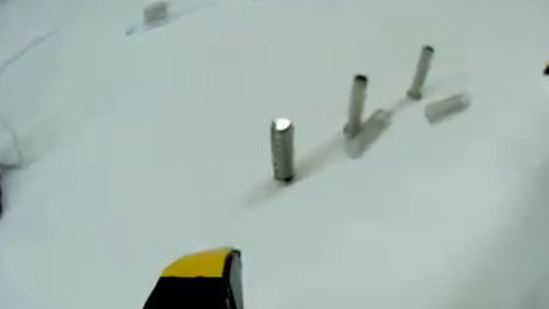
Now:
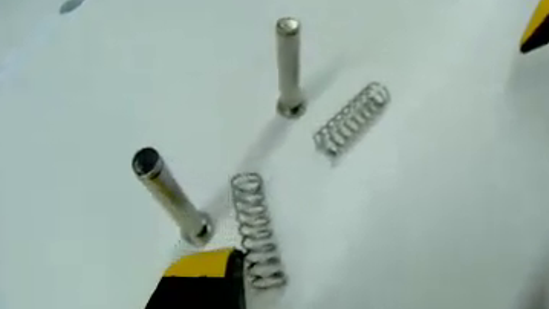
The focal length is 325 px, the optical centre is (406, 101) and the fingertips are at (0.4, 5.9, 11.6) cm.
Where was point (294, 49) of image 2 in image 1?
[428, 61]
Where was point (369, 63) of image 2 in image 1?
[463, 83]
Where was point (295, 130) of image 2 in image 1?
[411, 108]
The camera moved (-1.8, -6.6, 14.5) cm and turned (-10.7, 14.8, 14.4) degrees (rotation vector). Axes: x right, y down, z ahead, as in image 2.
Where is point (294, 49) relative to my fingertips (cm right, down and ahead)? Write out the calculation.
Match in image 1: (428, 61)
Lens distortion: small
With the camera's turn undone = (428, 61) rotated by (10.7, -14.8, -14.4) degrees = (324, 2)
Parallax in y = 2 - 49 = -47 px
Pixels from centre = 2 - 101 = -99 px
Depth = (focal length * move down - pixels from centre * move ahead) / parallax = (325 * (-6.6) - (-99) * 14.5) / (-47) = (-2145 - (-1435.5)) / (-47) = -709.5 / (-47) = 15.1 cm
Right of the camera: about -5.5 cm
Down from the camera: about -2.5 cm
Offset = (right, down, depth) - fingertips = (-5.5, -2.5, 15.1) - (0.4, 5.9, 11.6) = (-5.9, -8.4, 3.5) cm
If I closed now, would that point be between the fingertips? no
